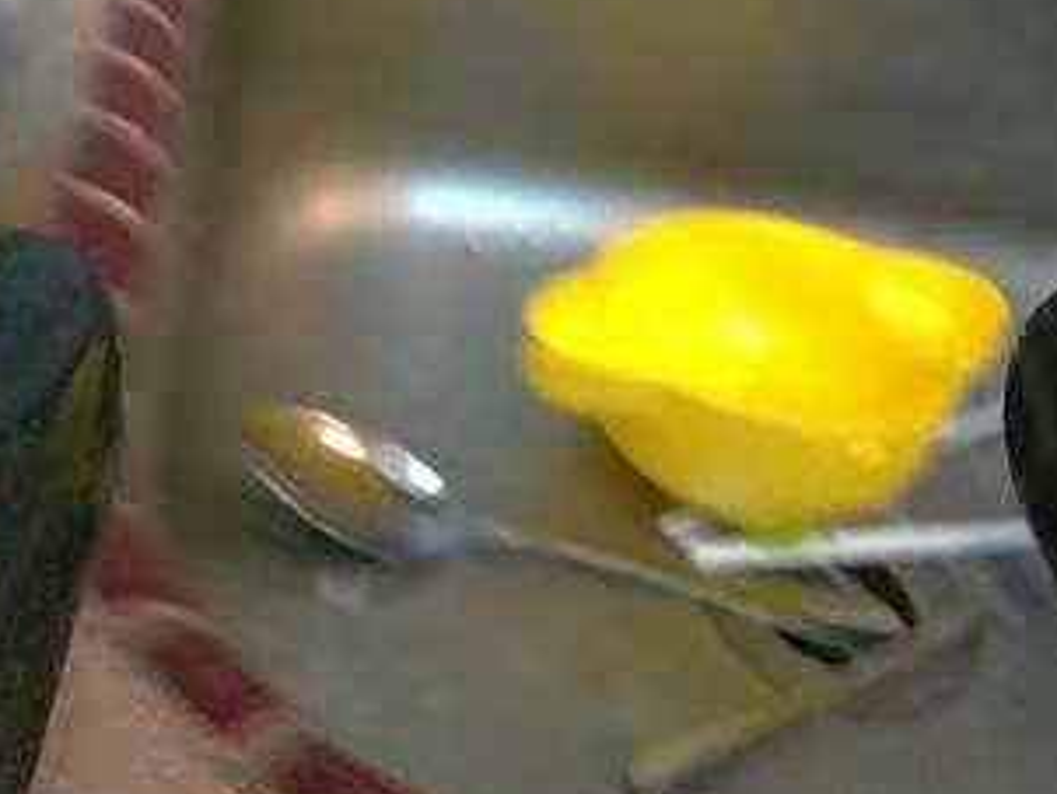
<question>Which half of the frame is the worse place to drop a tool that must not touch the yellow bowl at pixel (771, 365), left or right?
A) right
B) left</question>
<answer>A</answer>
<question>Before grasping, the arm should get the yellow bowl at pixel (771, 365) into the image centre. Should the camera yaw right or left?
A) left
B) right</question>
<answer>B</answer>
